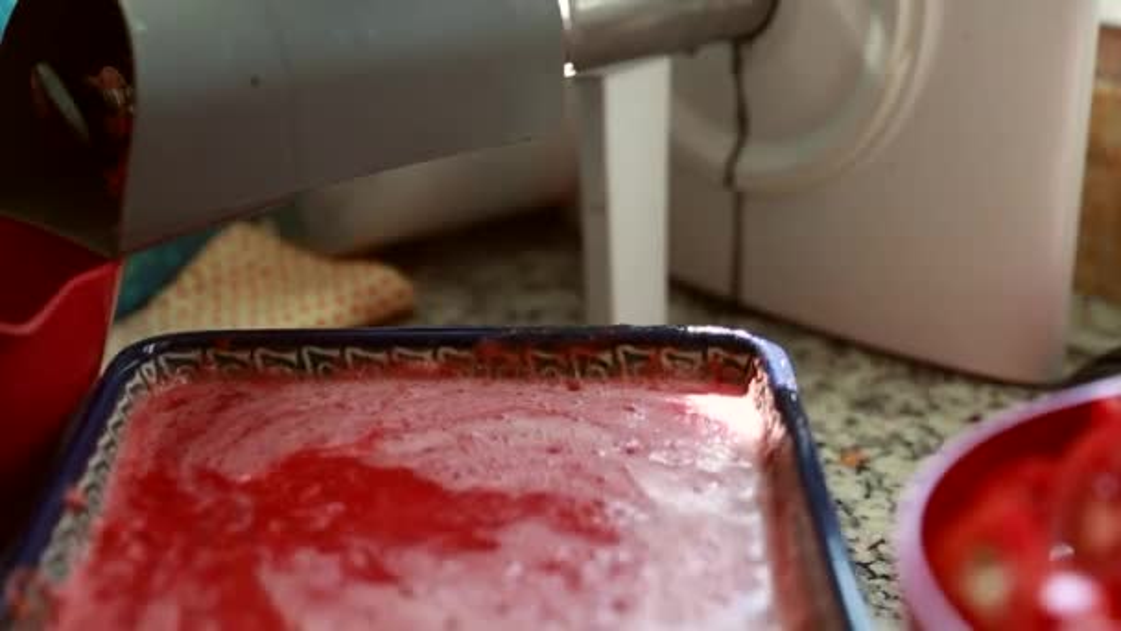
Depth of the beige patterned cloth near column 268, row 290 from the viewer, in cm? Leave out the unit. 86.5
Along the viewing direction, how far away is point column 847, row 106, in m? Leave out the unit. 0.780
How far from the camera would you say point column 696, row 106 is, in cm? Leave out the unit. 83.9
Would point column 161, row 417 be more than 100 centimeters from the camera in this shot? Nope
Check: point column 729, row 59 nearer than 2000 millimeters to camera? Yep
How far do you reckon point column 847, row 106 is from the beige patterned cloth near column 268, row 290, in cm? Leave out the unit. 26.5
